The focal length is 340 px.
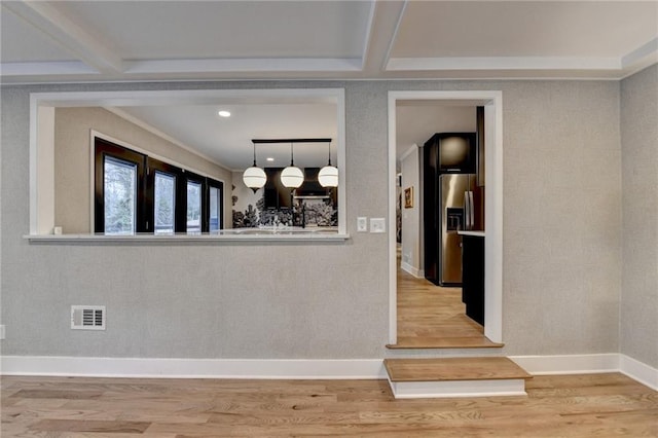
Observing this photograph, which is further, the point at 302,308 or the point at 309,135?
the point at 309,135

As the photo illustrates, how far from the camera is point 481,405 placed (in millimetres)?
2236

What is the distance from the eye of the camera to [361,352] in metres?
2.63

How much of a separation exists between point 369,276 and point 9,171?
9.81 ft

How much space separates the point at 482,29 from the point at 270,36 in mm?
1343

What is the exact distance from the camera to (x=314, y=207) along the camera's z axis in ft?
26.2

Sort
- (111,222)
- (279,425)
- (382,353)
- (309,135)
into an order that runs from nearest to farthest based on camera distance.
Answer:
(279,425), (382,353), (111,222), (309,135)

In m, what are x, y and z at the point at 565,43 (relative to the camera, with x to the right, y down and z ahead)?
(1.61, -1.19, 2.29)

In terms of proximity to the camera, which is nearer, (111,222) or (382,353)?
(382,353)

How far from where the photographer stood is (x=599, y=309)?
8.76 ft

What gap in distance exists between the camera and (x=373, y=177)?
2.64 metres

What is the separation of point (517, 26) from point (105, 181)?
4.07 meters

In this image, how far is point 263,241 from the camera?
2.65 metres

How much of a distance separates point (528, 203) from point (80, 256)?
11.8 feet

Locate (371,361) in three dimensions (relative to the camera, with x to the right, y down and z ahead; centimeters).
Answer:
(33, 111, 262)

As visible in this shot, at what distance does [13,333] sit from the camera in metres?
2.68

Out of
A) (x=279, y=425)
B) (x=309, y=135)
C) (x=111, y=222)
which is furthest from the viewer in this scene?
(x=309, y=135)

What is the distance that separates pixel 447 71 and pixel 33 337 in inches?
151

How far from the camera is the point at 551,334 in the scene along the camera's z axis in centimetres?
267

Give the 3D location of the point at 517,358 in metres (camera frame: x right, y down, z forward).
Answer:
(1.49, 1.10, 2.65)

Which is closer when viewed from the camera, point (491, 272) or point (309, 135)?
point (491, 272)

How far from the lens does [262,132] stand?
192 inches

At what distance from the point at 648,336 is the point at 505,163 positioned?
5.33 feet
